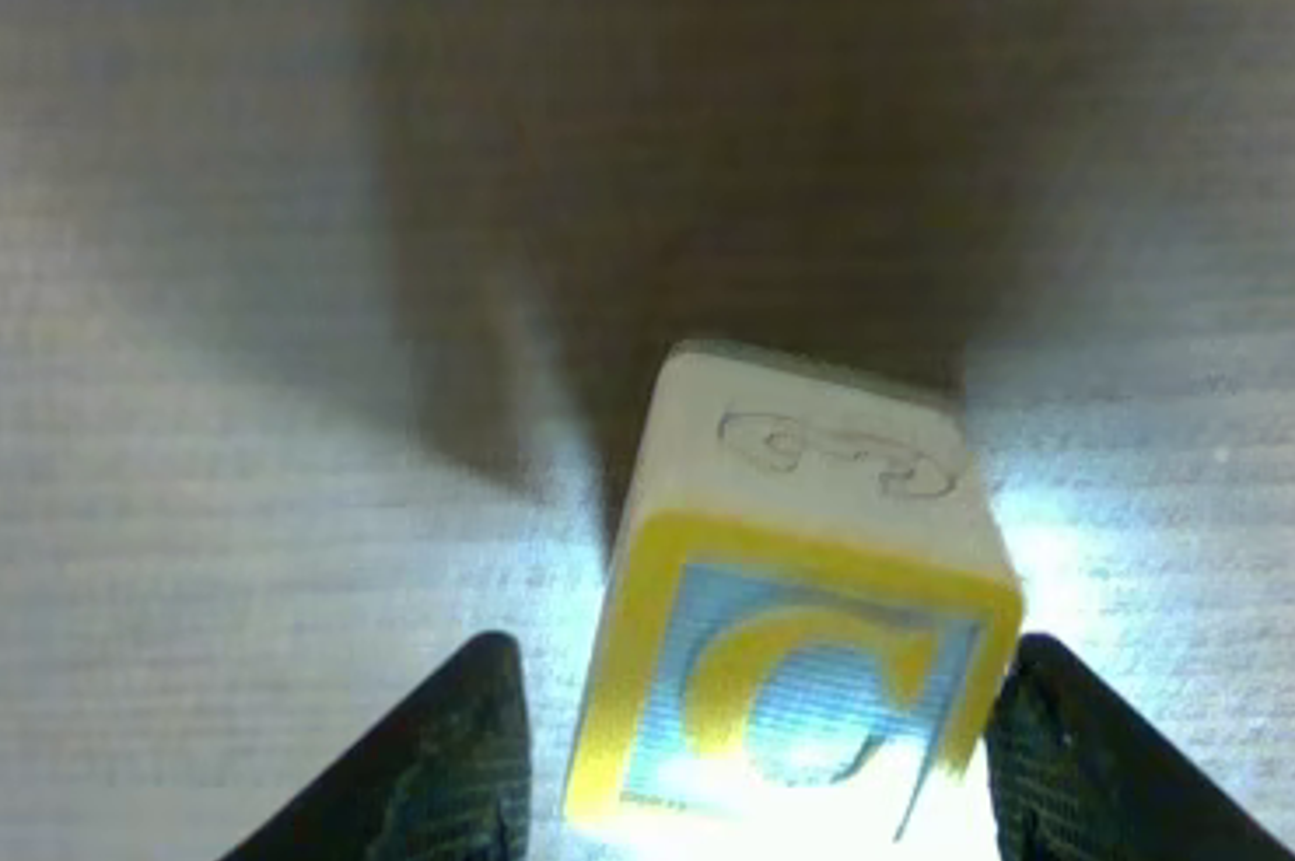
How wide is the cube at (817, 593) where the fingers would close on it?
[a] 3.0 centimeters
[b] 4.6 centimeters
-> [a] 3.0 centimeters
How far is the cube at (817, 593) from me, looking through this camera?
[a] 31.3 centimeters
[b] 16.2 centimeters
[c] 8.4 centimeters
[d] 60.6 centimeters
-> [c] 8.4 centimeters
